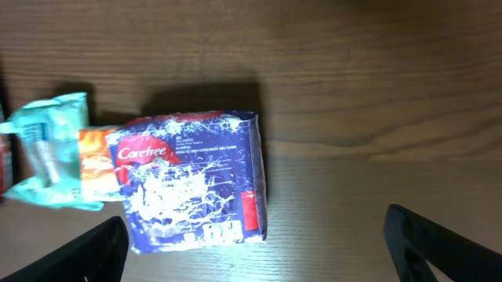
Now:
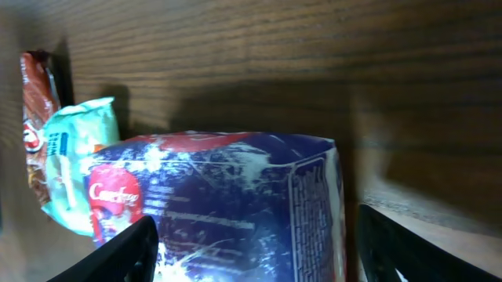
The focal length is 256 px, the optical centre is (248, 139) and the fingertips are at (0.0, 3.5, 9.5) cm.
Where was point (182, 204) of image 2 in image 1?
[199, 144]
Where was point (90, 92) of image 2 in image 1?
[37, 87]
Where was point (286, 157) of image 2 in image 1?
[244, 118]
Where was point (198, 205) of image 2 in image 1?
[208, 143]
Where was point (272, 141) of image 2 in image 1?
[235, 113]
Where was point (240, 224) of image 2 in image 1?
[230, 147]
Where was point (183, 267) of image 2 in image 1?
[203, 173]
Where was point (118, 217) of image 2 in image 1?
[148, 164]
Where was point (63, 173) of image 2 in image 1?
[44, 156]
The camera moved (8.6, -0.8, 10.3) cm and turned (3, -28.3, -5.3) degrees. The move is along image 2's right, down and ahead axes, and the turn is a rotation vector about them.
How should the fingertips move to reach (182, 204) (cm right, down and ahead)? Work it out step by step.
In image 1: (199, 144)
Lens distortion: small
Without the rotation = (199, 144) rotated by (-3, 28.3, 5.3) degrees = (327, 159)
Disparity in x = 327 − 182 = 145 px
Pixels from centre = 327 − 248 = 79 px
Depth = (focal length × move right − pixels from centre × move ahead) ÷ disparity = (256 × 8.6 − 79 × 10.3) ÷ 145 = (2201.6 − 813.7) ÷ 145 = 1387.9 ÷ 145 = 9.6 cm
Right of the camera = (x − centre x) × depth ÷ focal length = (182 − 248) × 9.6 ÷ 256 = -2.5 cm
Down from the camera = (y − centre y) × depth ÷ focal length = (204 − 139) × 9.6 ÷ 256 = 2.4 cm
From the fingertips = (right, down, depth) − fingertips = (-2.5, 2.4, 9.6) − (0.0, 3.5, 9.5) = (-2.5, -1.1, 0.1) cm
Between the fingers? maybe
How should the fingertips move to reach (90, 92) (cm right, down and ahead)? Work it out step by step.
In image 1: (37, 87)
Lens distortion: small
Without the rotation = (37, 87) rotated by (-3, 28.3, 5.3) degrees = (202, 100)
Disparity in x = 202 − 90 = 112 px
Pixels from centre = 202 − 248 = -46 px
Depth = (focal length × move right − pixels from centre × move ahead) ÷ disparity = (256 × 8.6 − (-46) × 10.3) ÷ 112 = (2201.6 − (-473.8)) ÷ 112 = 2675.4 ÷ 112 = 23.9 cm
Right of the camera ≈ -15.0 cm
Down from the camera ≈ -4.4 cm
From the fingertips = (right, down, depth) − fingertips = (-15.0, -4.4, 23.9) − (0.0, 3.5, 9.5) = (-15.0, -7.9, 14.4) cm
Between the fingers? no
